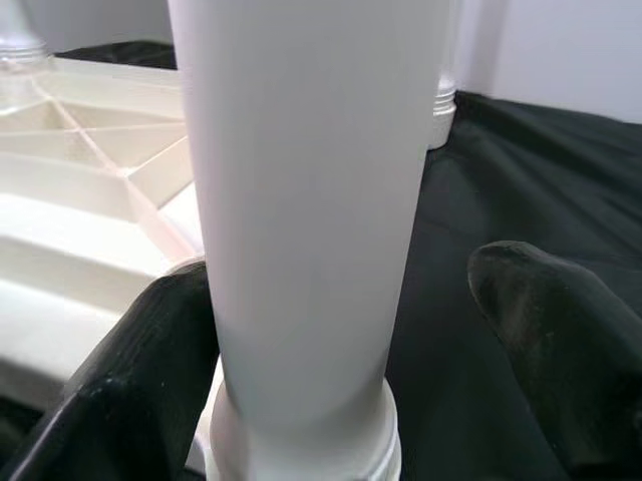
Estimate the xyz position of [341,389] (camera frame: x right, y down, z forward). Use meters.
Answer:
(0.003, 0.026, 0.070)

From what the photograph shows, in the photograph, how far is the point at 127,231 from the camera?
0.794ft

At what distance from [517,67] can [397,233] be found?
21.04 inches

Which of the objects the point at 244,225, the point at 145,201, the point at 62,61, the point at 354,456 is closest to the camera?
the point at 244,225

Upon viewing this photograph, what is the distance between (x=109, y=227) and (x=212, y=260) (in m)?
0.209

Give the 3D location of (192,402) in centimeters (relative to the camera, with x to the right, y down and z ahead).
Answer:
(-2.2, 2.8, 6.9)

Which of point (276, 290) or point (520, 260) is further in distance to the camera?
point (520, 260)

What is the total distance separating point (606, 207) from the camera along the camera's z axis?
1.016 feet

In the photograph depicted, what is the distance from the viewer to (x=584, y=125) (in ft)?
1.484

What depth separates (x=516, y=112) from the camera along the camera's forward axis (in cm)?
47.3

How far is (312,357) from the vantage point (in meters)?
0.066

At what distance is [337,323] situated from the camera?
6.3cm

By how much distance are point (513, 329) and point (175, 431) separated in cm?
6.2

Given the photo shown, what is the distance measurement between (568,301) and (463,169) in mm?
308

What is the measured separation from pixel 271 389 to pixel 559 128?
1.558 ft

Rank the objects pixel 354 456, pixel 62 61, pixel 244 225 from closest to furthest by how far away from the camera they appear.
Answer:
pixel 244 225 → pixel 354 456 → pixel 62 61

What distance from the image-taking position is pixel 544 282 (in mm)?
74

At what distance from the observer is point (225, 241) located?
6.0 centimetres

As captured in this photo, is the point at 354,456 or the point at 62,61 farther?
the point at 62,61

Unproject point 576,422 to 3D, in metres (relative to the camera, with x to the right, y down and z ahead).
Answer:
(0.038, 0.028, 0.061)

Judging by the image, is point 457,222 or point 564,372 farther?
point 457,222

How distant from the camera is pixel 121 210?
24.8 centimetres

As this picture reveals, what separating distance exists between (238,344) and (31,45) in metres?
0.555
